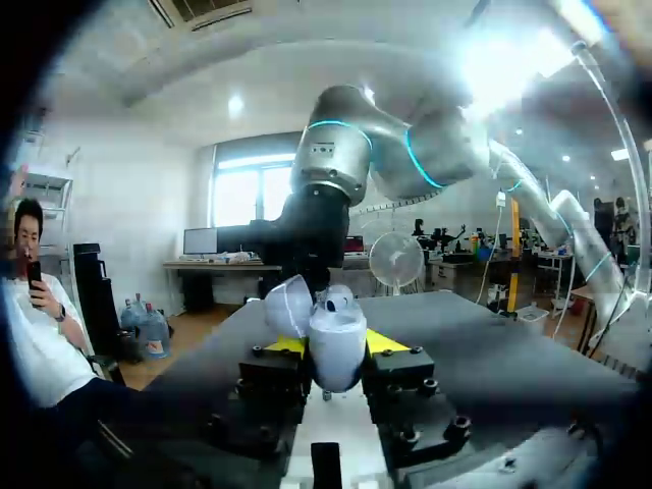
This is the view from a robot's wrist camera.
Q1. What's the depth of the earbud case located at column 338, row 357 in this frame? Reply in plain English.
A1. About 8.7 cm from the camera.

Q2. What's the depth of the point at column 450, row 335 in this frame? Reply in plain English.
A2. About 34.8 cm from the camera.

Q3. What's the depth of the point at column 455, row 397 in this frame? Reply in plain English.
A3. About 18.1 cm from the camera.

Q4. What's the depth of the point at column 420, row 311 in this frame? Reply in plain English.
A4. About 51.0 cm from the camera.

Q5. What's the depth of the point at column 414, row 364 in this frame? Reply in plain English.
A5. About 7.4 cm from the camera.

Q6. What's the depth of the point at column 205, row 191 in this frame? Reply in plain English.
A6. About 283.0 cm from the camera.

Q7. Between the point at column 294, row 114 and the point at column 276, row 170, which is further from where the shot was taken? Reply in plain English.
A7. The farther one is the point at column 276, row 170.

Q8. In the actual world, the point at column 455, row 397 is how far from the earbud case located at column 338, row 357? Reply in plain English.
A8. It's about 21.5 cm.

